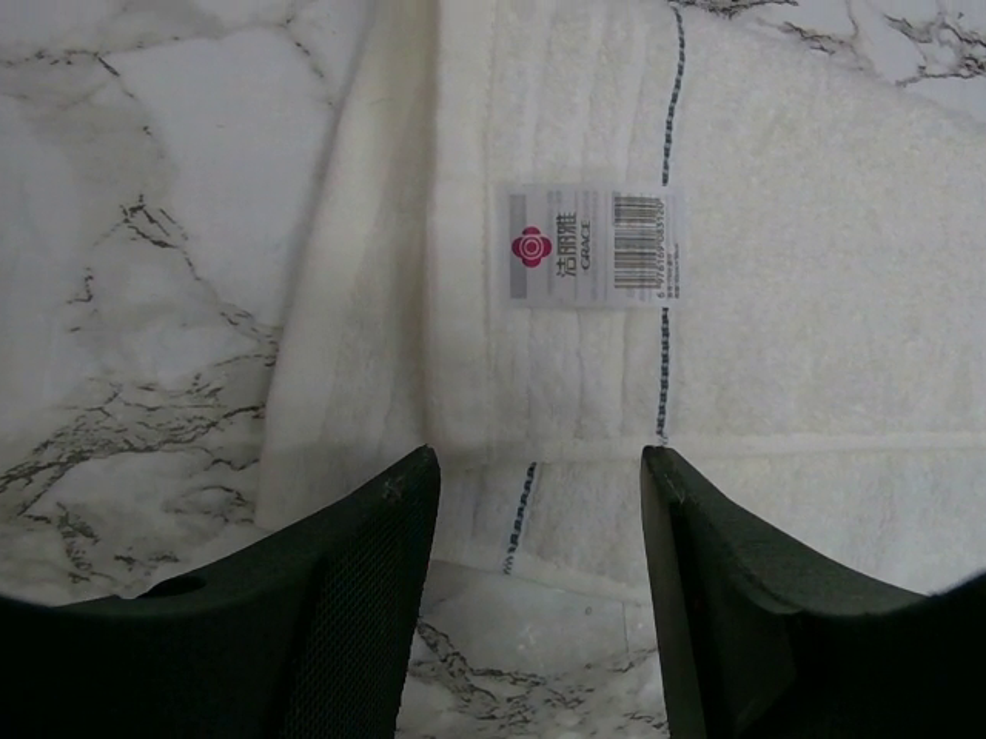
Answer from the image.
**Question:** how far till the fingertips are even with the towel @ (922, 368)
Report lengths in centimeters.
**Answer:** 6.9

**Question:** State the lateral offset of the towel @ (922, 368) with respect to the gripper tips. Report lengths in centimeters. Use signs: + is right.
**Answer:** +13.0

